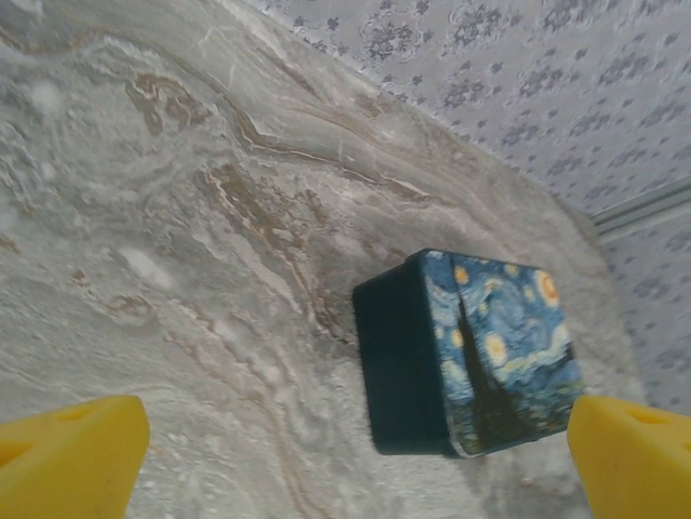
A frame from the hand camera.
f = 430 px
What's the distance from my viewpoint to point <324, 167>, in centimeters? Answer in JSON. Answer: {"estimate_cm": 35.7}
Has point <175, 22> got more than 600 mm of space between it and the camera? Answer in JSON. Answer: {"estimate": false}
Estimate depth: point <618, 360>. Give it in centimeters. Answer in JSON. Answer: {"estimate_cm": 58.1}
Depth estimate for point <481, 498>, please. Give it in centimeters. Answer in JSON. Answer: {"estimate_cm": 33.4}
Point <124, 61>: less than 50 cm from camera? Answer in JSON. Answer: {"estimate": true}
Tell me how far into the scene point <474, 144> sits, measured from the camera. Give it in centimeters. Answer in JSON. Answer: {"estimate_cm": 57.6}
